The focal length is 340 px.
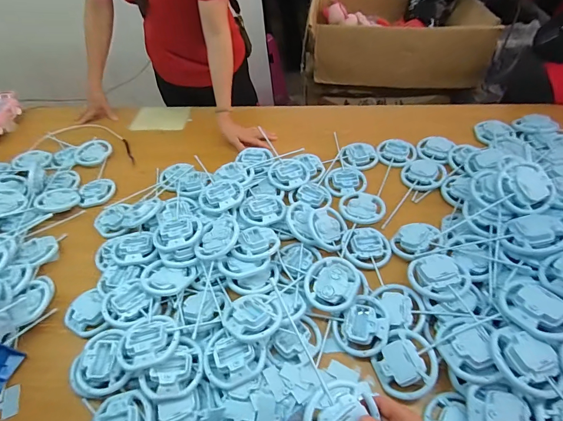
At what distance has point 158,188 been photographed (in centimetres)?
92.0

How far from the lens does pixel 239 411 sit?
537 millimetres

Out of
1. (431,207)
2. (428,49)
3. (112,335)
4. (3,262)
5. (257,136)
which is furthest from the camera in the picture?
(428,49)

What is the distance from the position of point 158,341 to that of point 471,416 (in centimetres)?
49.7

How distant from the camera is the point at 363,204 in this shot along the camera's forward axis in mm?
807

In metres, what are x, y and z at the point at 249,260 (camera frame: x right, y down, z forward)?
(-0.064, 0.100, 0.679)

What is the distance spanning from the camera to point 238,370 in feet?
1.798

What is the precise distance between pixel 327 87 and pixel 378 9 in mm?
557

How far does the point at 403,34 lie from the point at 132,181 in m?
1.255

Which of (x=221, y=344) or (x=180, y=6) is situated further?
(x=180, y=6)

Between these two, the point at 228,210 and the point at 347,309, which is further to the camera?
the point at 228,210

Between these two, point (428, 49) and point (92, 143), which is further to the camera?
point (428, 49)

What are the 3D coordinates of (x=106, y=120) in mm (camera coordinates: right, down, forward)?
(-620, -319, 1210)

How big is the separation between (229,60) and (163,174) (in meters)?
0.373

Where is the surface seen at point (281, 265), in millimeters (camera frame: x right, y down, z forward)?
(-1, 115, 714)

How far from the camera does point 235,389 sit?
55.2cm

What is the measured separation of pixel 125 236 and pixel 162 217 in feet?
0.299

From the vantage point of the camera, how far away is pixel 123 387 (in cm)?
58.7

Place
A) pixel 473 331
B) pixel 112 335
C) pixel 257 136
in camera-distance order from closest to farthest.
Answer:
1. pixel 473 331
2. pixel 112 335
3. pixel 257 136

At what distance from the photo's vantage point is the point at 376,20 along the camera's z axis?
167.7 cm

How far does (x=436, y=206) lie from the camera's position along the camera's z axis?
86.0 cm

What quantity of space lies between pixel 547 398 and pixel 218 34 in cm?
102.6

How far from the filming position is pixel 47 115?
126.0 cm
